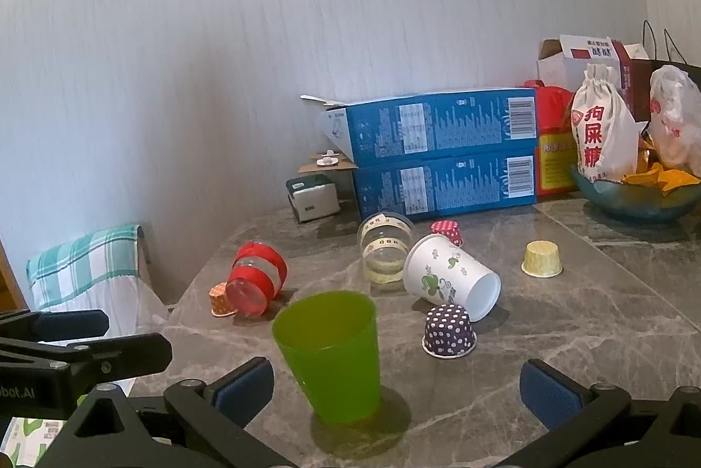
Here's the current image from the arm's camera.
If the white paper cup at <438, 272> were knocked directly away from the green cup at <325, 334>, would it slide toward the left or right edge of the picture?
right
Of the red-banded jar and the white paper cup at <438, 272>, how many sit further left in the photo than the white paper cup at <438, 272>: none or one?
one
